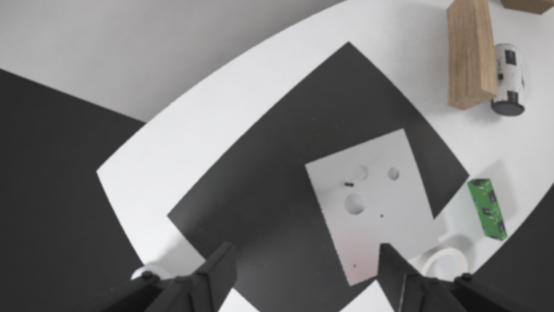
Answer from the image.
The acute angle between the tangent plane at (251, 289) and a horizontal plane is 0 degrees.
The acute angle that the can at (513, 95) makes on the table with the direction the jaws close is 78 degrees.
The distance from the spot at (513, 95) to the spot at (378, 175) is 27.5 centimeters.
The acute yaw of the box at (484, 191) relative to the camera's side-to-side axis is 62 degrees.
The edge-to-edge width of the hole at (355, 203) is 3.0 centimeters.
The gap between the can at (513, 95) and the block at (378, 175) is 18.8 centimeters.
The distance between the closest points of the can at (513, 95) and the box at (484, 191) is 13.0 centimeters.
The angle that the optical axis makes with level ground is 83 degrees.
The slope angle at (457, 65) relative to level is 90 degrees.
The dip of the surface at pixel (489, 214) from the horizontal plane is 89 degrees.
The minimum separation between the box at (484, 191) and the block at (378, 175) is 9.1 centimeters.
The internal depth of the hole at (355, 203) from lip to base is 1.3 centimeters.
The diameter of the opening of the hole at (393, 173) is 1.8 centimeters.
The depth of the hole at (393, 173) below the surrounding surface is 1.0 centimeters.
